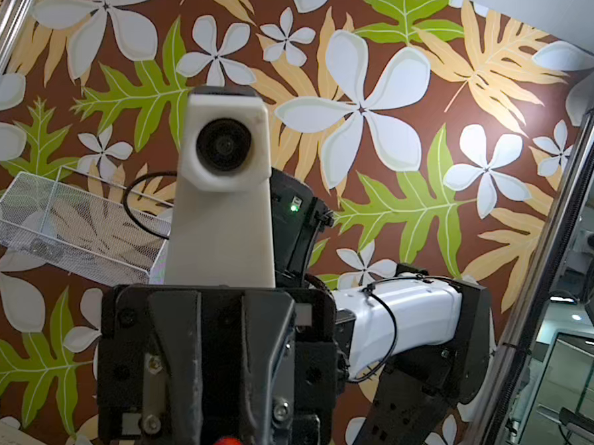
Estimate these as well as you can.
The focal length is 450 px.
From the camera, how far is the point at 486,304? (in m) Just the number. 0.471
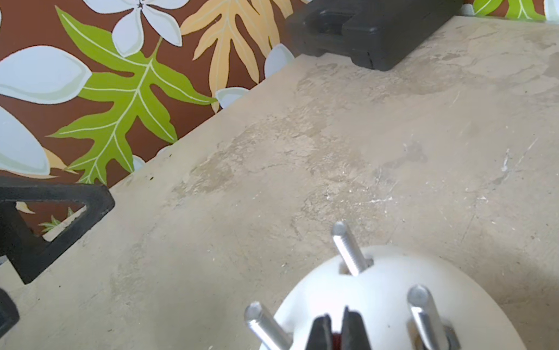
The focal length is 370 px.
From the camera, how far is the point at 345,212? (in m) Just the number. 0.331
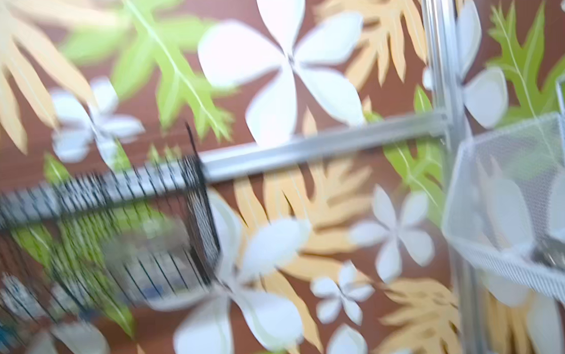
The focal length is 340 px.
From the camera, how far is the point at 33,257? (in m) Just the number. 0.487
